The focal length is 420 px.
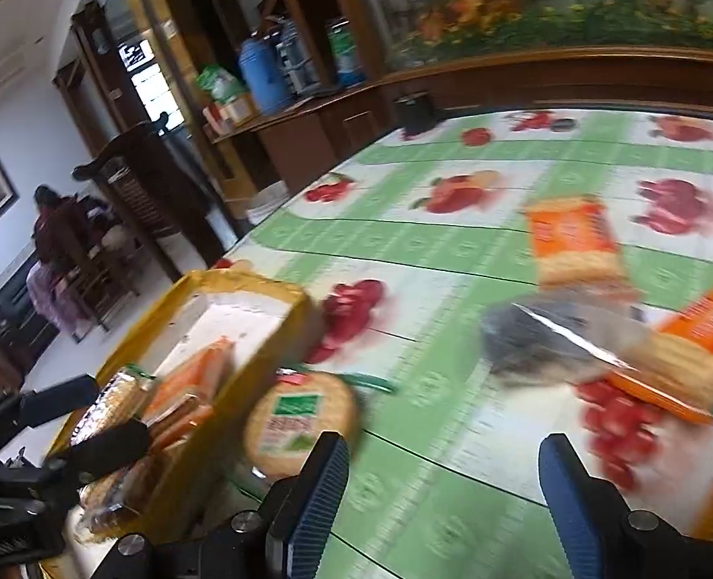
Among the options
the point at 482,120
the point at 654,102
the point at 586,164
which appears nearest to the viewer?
the point at 586,164

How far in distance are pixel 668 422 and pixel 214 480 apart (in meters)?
0.257

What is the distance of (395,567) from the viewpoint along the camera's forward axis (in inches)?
6.11

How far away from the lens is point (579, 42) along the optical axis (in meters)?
0.905

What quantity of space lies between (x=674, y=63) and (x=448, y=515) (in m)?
1.176

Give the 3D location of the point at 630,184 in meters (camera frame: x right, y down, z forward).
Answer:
(0.233, -0.100, 0.300)

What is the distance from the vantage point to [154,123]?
3.489ft

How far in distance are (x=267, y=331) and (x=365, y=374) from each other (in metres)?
0.115

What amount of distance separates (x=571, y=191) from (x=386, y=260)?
0.572 feet

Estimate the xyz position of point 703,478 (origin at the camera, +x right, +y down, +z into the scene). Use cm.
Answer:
(14.5, 7.9, 11.7)

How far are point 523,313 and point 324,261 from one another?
0.777ft

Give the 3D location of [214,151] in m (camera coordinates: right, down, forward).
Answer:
(-0.821, -0.780, 2.170)

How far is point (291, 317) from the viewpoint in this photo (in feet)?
0.911

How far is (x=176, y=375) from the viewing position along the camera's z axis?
288mm

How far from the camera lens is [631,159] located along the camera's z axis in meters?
0.330

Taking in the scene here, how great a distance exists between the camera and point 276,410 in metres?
0.241

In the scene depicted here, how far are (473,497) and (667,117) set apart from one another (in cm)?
48.9

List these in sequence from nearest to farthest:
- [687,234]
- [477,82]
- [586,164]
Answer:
[687,234], [586,164], [477,82]

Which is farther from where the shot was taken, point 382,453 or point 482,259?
point 482,259

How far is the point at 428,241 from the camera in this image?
348 millimetres

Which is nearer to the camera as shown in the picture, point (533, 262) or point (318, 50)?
point (533, 262)

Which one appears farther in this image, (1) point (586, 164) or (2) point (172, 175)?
(2) point (172, 175)

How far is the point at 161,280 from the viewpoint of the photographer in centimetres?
293.3
